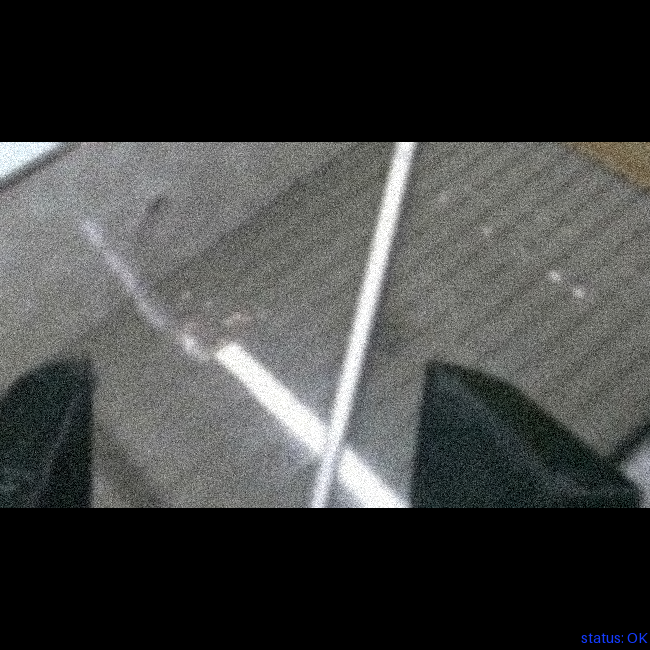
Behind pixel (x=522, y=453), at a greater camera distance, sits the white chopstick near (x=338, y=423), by 0.152 m.
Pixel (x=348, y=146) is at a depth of 0.297 m.
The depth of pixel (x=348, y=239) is 0.273 m.
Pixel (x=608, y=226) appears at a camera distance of 0.279 m.
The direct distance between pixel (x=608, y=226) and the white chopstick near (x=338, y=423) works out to 0.124 m.
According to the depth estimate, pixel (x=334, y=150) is 0.292 m from the camera.
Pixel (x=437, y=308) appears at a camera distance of 0.258 m.
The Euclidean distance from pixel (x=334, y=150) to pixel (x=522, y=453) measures 0.227 m.
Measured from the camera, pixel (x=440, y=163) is 0.296 m away.
